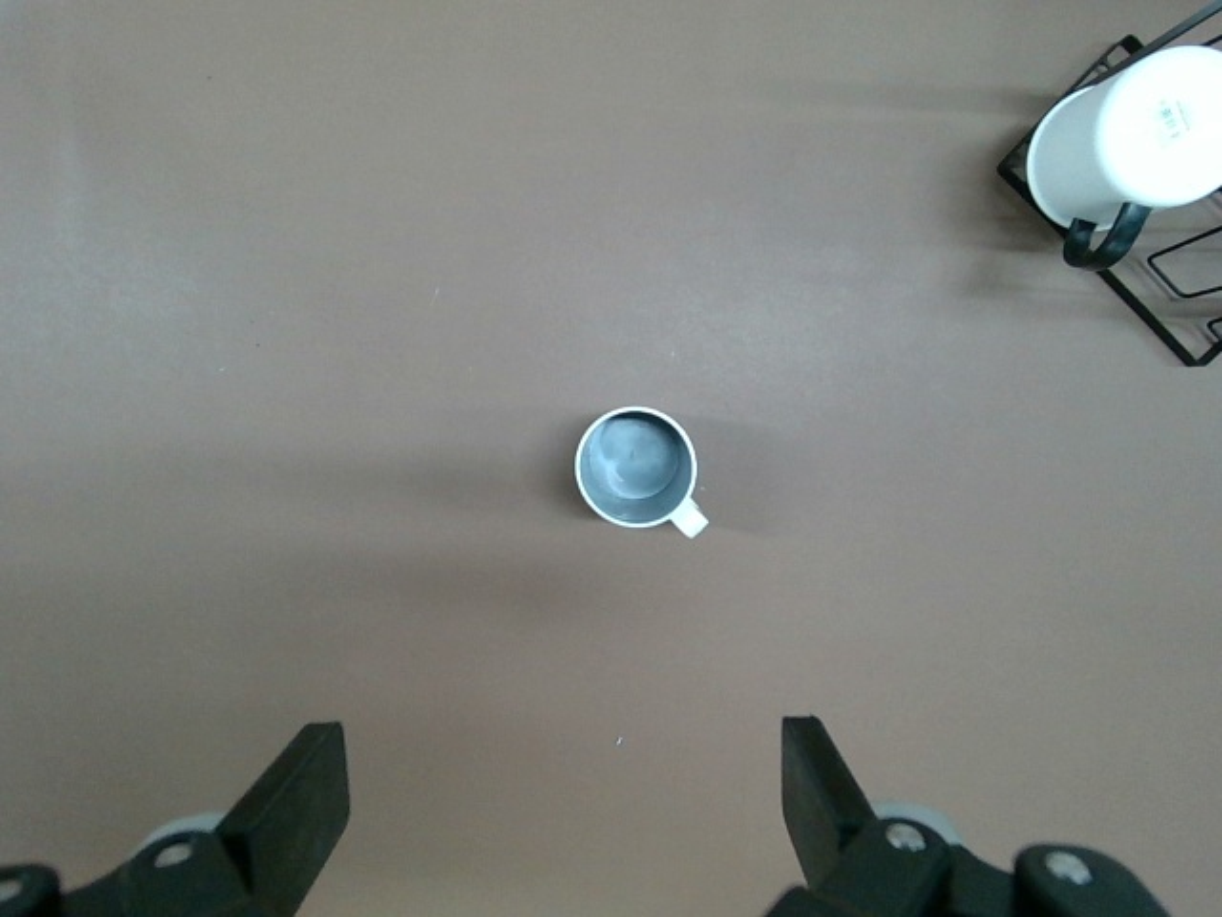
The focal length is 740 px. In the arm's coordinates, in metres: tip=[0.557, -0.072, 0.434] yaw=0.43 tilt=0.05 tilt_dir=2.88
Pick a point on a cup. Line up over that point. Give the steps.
Cup: pixel (634, 467)
Where the gripper would land: (616, 489)
Error right in the picture ≈ 0.015 m
Error up in the picture ≈ 0.017 m
Picture right, in the arm's axes = (cos(yaw), sin(yaw)) = (cos(0.43), sin(0.43)) = (0.909, 0.417)
Picture up, in the arm's axes = (-sin(yaw), cos(yaw)) = (-0.417, 0.909)
Move = error right · picture right + error up · picture up = 0.015 · (0.909, 0.417) + 0.017 · (-0.417, 0.909) = (0.007, 0.022) m
New position = tip + move = (0.557, -0.072) + (0.007, 0.022) = (0.564, -0.050) m
Distance to move = √(0.007² + 0.022²) = 0.023 m
Lined up before the move (within 0.02 m)? 0.023 ≥ 0.02, so no
